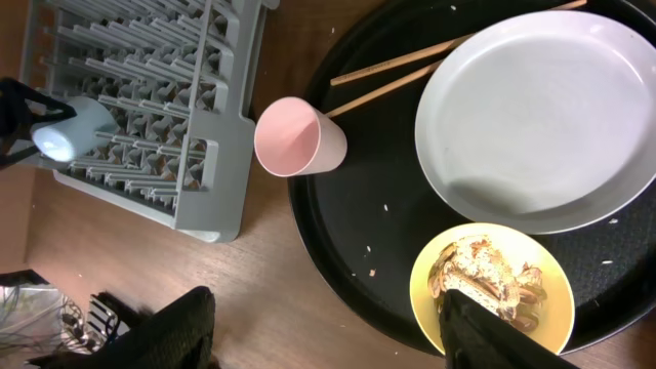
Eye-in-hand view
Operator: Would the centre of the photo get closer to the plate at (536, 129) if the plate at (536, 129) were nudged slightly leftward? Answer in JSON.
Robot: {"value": "yes"}
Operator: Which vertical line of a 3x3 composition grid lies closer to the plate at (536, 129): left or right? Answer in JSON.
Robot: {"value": "right"}
